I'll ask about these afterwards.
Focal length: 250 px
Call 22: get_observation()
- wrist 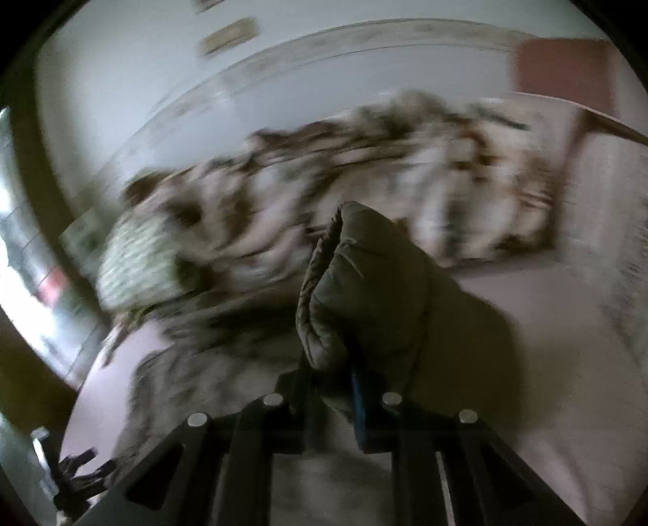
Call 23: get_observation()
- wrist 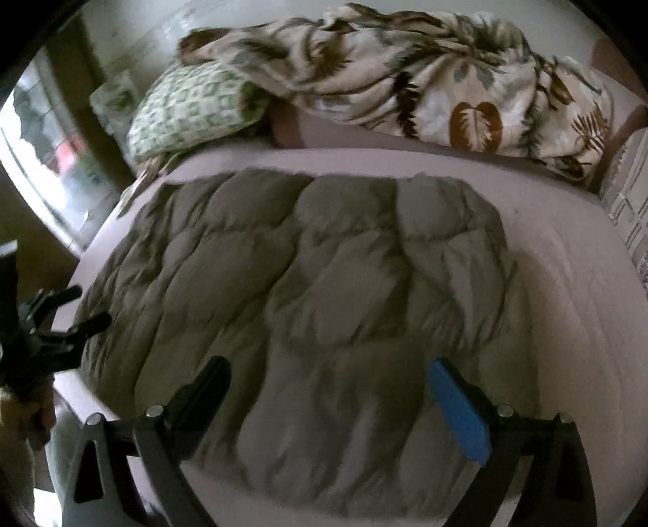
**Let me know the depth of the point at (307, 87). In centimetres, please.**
About 38.1 cm

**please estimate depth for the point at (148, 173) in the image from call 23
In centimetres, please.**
About 53.4 cm

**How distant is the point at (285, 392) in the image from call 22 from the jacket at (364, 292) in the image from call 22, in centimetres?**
About 5.1 cm

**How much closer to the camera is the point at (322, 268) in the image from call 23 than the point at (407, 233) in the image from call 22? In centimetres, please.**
25.5 cm

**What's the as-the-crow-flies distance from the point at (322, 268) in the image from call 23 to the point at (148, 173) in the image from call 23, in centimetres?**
About 70.0 cm

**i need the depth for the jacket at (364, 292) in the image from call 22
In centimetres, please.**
About 10.3 cm

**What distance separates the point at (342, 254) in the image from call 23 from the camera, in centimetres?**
About 17.4 cm

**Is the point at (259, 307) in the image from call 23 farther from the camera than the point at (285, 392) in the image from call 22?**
Yes

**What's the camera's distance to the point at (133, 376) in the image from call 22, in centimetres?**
About 38.5 cm

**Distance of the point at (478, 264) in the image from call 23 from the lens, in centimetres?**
About 16.8 cm

